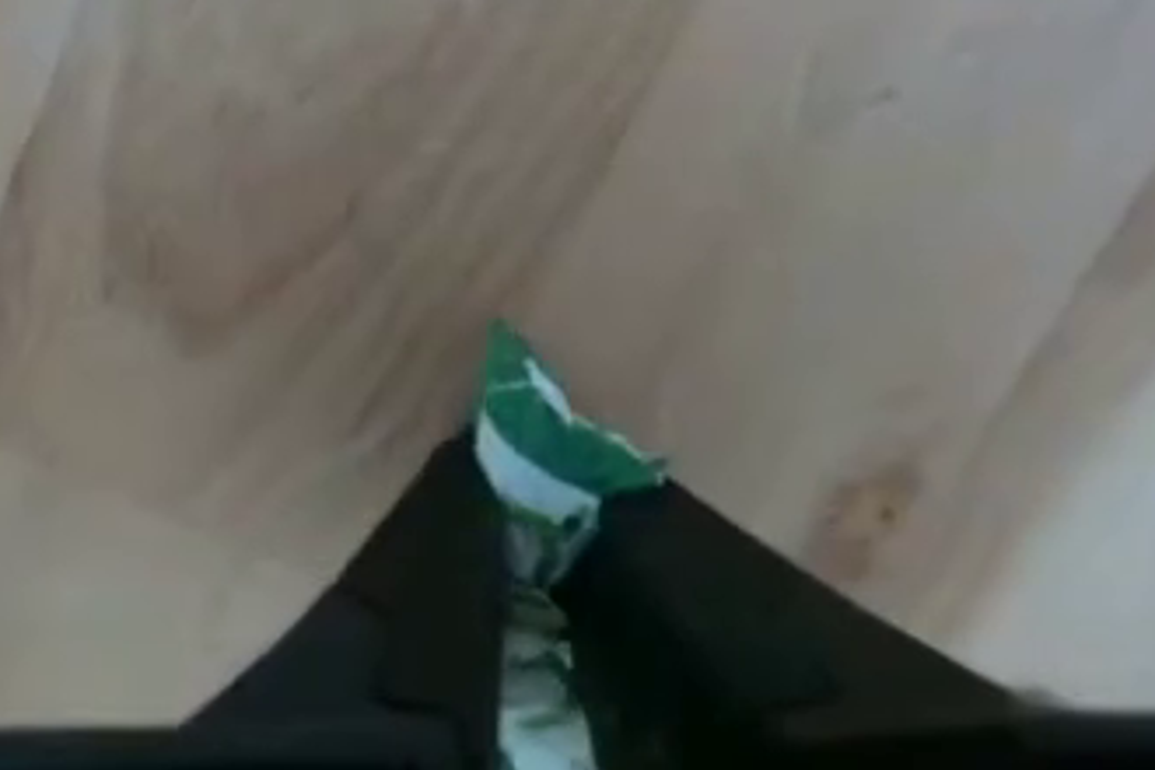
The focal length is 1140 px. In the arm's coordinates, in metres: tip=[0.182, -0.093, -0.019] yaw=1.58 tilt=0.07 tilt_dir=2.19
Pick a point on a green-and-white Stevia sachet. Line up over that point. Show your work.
Green-and-white Stevia sachet: pixel (561, 460)
Going straight down, the gripper lands at: (516, 471)
Gap right in the image ≈ 0.002 m
Gap up in the image ≈ 0.008 m
Image right, in the arm's axes = (cos(yaw), sin(yaw)) = (cos(1.58), sin(1.58)) = (-0.009, 1.000)
Image up, in the arm's axes = (-sin(yaw), cos(yaw)) = (-1.000, -0.009)
Move = gap right × image right + gap up × image up = 0.002 × (-0.009, 1.000) + 0.008 × (-1.000, -0.009) = (-0.008, 0.002) m
Goal = tip + move = (0.182, -0.093) + (-0.008, 0.002) = (0.174, -0.091) m
Length of the move = √((-0.008)² + 0.002²) = 0.008 m
Lined up before moving (within 0.02 m)? 0.008 < 0.02, so yes
